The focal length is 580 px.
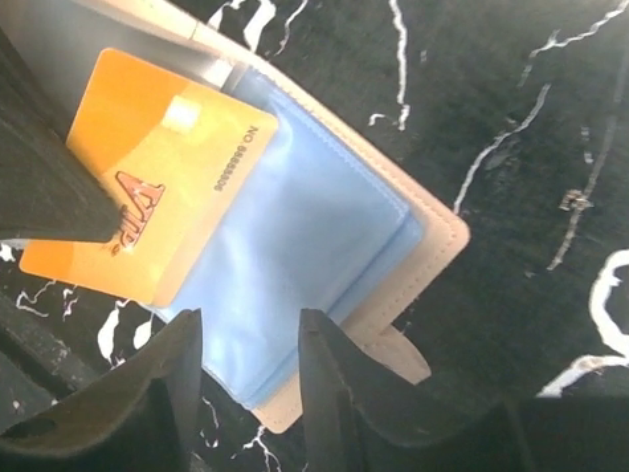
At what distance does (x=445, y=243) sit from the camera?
16.8cm

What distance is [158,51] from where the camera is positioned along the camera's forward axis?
0.18m

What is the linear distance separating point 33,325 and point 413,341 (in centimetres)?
17.6

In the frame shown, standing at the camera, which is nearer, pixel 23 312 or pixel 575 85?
pixel 575 85

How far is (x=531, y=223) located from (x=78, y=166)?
125 millimetres

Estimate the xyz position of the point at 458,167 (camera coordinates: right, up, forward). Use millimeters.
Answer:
(39, 19, 162)

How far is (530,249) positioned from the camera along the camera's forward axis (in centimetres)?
16.1

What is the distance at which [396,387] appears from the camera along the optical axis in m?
0.09

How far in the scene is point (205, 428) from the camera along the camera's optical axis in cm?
22.5

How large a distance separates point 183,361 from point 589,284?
107 mm

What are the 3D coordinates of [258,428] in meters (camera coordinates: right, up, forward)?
(-0.021, -0.073, 0.214)

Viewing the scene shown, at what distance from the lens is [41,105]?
0.490 feet

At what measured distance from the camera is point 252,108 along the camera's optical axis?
0.17 m

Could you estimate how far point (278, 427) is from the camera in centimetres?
20.9

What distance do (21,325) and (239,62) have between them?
6.66 inches

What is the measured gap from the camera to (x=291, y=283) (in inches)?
7.30

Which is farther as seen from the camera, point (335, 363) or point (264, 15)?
point (264, 15)

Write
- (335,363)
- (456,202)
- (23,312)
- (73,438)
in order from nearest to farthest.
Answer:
(73,438) < (335,363) < (456,202) < (23,312)

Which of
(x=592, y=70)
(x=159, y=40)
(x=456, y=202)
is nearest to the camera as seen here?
(x=592, y=70)

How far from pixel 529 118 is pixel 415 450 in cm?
12.0

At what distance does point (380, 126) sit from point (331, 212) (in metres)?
0.03

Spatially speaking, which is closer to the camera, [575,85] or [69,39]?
[575,85]

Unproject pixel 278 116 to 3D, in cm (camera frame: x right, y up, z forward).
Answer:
(-1.1, 3.6, 17.3)
